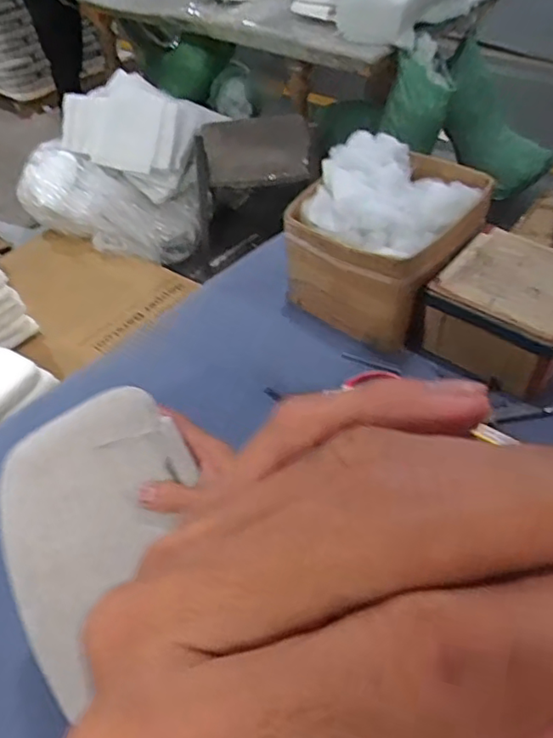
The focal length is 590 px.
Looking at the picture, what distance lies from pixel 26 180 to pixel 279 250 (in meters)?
1.69

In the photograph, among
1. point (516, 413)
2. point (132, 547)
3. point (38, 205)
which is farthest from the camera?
point (38, 205)

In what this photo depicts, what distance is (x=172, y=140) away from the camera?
263.9 centimetres

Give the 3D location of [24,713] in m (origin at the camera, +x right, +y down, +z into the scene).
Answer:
(-0.297, 0.405, 0.703)

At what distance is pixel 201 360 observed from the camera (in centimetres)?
108.3

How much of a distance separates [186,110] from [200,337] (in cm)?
180.2

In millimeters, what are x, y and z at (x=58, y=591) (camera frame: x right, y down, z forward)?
(-191, 194, 521)

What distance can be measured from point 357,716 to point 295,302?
1015 millimetres

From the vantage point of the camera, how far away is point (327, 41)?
218.3 cm

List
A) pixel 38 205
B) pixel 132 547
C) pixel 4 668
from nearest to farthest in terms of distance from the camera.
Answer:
pixel 132 547 → pixel 4 668 → pixel 38 205

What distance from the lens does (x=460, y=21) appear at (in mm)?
2333

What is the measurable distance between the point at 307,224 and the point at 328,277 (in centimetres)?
9.6

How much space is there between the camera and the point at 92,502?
505 millimetres

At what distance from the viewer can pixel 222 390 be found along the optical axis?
1011 mm

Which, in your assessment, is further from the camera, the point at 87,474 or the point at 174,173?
the point at 174,173

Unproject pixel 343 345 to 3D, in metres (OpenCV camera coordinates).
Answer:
(0.118, -0.042, 1.053)

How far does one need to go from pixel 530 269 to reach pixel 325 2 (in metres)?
1.75

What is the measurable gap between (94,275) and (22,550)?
2021 millimetres

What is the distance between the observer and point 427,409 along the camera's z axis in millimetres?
122

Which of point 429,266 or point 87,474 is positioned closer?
point 87,474

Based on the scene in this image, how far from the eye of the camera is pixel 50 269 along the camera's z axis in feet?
7.83

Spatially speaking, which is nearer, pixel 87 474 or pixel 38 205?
pixel 87 474

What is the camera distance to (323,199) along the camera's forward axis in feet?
3.32
